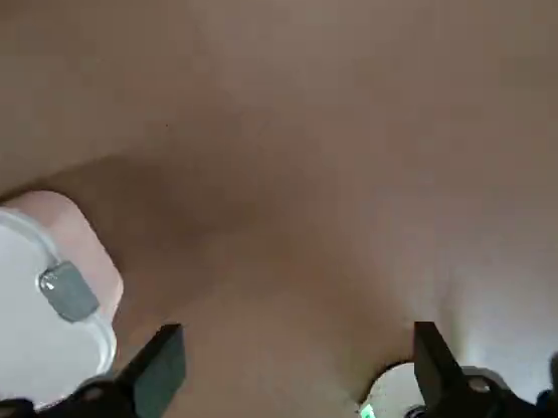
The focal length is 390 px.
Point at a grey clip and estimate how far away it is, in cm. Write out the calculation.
Pixel: (69, 291)
Opposite edges: (49, 267), (86, 317)
Span in pixels = √((86 - 49)² + (317 - 267)²) = 62 px
Physical span ≈ 7.0 cm
Distance from the camera = focal length × physical span / span in pixels = 390 × 7.0 / 62 = 44.0 cm
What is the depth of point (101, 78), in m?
0.449
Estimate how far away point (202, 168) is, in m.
0.506
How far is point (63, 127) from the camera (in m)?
0.456
